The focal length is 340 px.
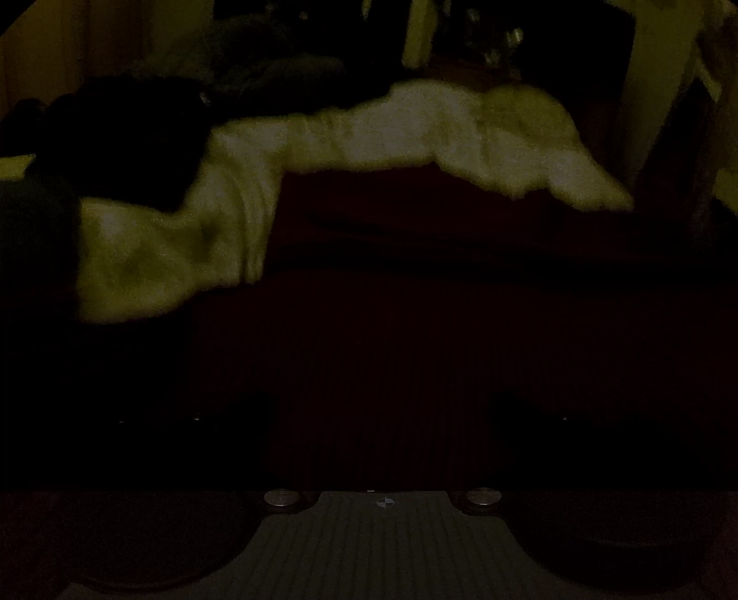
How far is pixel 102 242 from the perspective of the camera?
19.1 centimetres

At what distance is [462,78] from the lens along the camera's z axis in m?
1.382

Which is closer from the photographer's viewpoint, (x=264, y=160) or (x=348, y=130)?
(x=264, y=160)

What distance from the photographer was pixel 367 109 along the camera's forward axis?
1.965 ft

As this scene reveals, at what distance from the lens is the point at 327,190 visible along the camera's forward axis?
0.330 m

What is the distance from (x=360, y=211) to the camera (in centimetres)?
30.6

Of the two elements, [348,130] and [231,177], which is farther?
[348,130]

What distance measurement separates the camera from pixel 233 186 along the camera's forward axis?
320 mm

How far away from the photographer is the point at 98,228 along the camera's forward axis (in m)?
0.193

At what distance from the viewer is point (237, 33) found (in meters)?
0.468

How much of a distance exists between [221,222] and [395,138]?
366 mm

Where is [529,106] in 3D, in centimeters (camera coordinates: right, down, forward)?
(36.9, -50.2, 67.7)

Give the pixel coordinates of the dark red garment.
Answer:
(415, 332)

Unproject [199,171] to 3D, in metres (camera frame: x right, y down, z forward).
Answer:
(-0.186, -0.144, 0.300)

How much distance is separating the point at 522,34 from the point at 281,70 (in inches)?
58.64

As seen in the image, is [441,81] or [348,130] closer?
[348,130]

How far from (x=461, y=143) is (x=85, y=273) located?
0.609 m

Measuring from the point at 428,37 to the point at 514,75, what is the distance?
48.3cm
